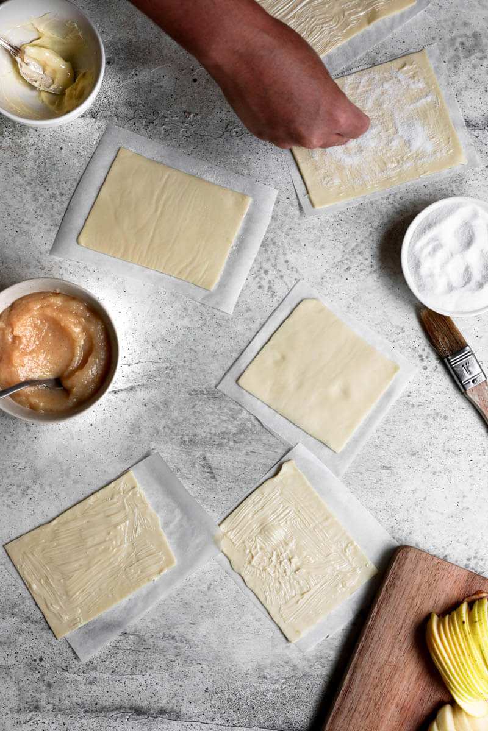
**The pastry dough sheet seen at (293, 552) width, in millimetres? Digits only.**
89

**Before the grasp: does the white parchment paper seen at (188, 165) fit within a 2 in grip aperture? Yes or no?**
no

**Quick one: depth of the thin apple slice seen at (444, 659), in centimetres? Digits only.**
60.3

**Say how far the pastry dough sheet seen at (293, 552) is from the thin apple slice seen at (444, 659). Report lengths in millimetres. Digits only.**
141

